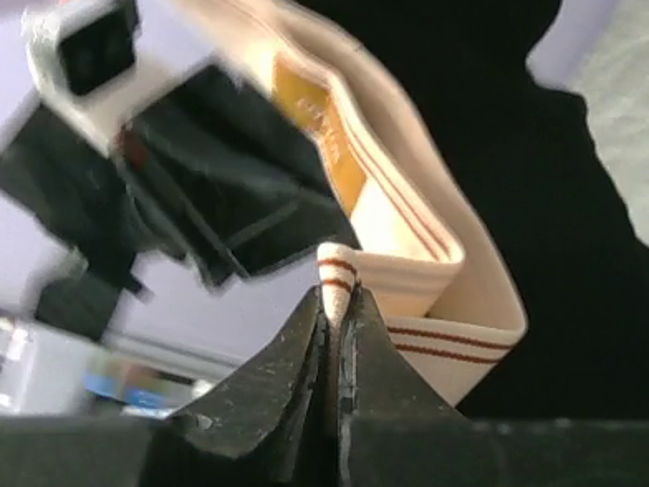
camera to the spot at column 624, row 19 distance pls The distance from the camera to the spot at column 624, row 19 is 23.3 inches.
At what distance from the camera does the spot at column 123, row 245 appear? From the viewpoint of this photo, the spot at column 123, row 245 is 16.1 inches away.
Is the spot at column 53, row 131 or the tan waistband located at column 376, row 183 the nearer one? Between the spot at column 53, row 131 and the tan waistband located at column 376, row 183, the one that comes first in depth is the tan waistband located at column 376, row 183.
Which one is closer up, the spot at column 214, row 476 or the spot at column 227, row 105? Depth-wise, of the spot at column 214, row 476 and the spot at column 227, row 105, the nearer is the spot at column 214, row 476.
